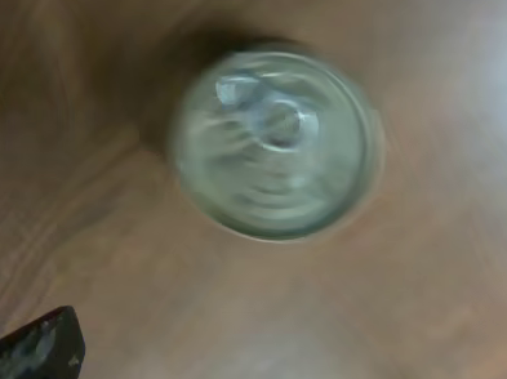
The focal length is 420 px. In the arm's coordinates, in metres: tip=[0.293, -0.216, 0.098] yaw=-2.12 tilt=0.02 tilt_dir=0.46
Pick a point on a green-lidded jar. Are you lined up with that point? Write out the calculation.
Green-lidded jar: at (276, 143)
Spot straight below the gripper: (305, 185)
Gap right in the picture ≈ -0.010 m
Gap up in the picture ≈ 0.017 m
Picture right, in the arm's axes = (cos(yaw), sin(yaw)) = (cos(-2.12), sin(-2.12)) = (-0.522, -0.853)
Picture up, in the arm's axes = (-sin(yaw), cos(yaw)) = (0.853, -0.522)
Move = gap right × picture right + gap up × picture up = -0.010 × (-0.522, -0.853) + 0.017 × (0.853, -0.522) = (0.020, 0.000) m
Target = tip + move = (0.293, -0.216) + (0.020, 0.000) = (0.313, -0.216) m
Length of the move = √(0.020² + 0.000²) = 0.02000 m
Lined up (within 0.02 m)? 0.02000 ≥ 0.02, so no
